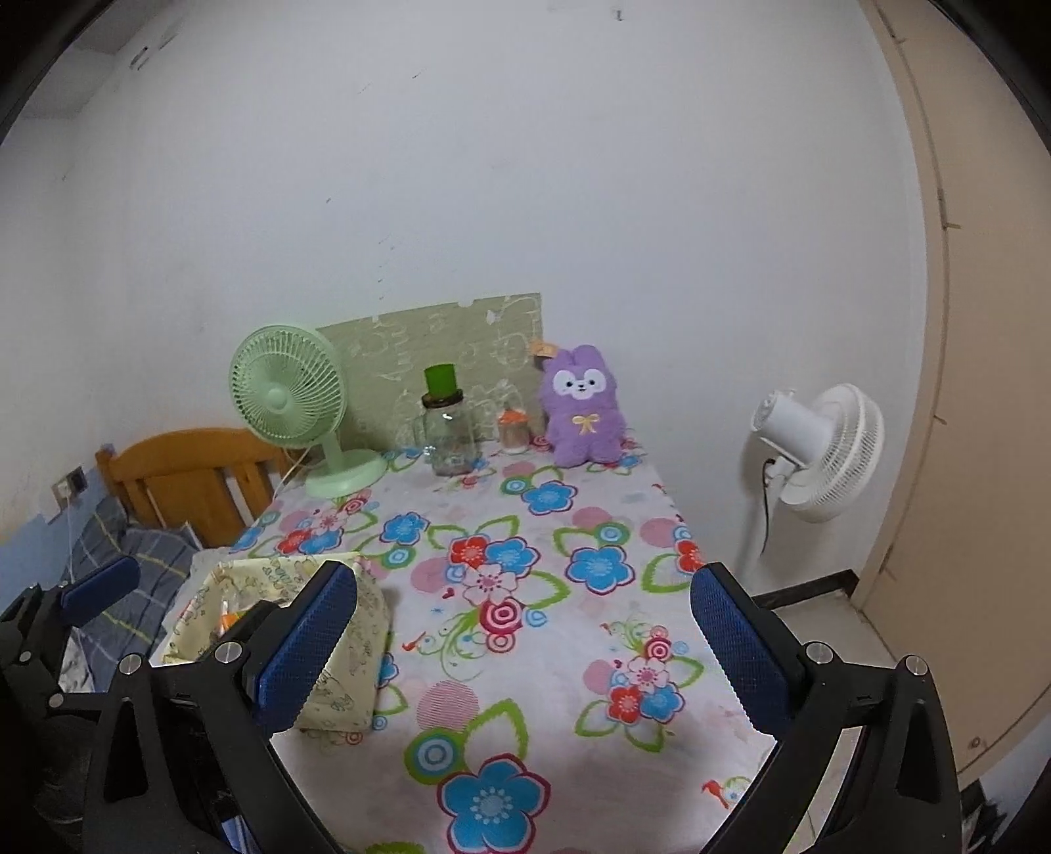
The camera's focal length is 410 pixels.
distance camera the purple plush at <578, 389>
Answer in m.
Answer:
0.685 m
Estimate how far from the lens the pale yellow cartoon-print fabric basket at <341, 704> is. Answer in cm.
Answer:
25.0 cm
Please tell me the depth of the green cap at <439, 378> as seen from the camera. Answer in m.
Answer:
0.649 m
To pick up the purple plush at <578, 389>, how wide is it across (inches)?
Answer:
4.9 in
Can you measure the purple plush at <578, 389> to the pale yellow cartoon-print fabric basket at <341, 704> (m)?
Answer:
0.581 m
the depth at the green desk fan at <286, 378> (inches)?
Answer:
21.2 in
